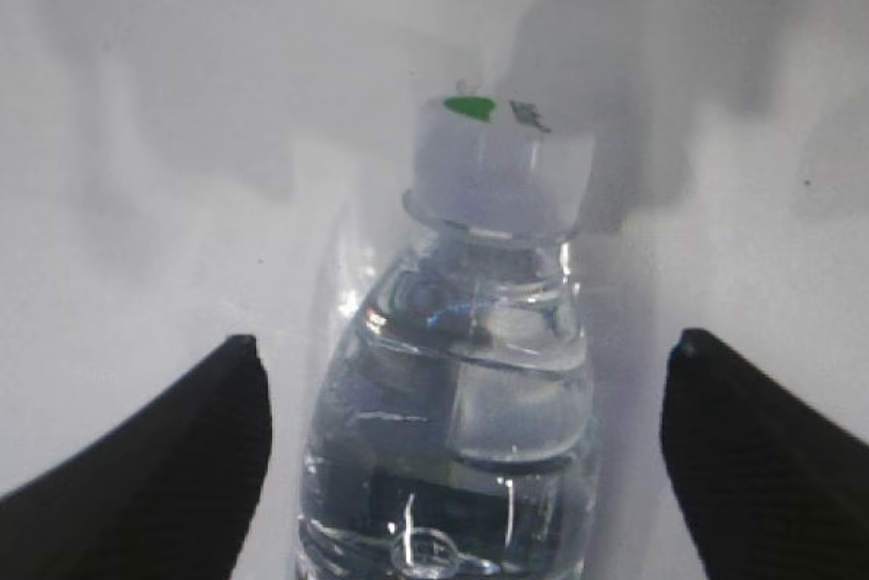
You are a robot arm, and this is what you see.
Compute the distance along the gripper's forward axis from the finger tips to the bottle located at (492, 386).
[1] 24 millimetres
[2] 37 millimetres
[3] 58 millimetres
[1] 24 millimetres
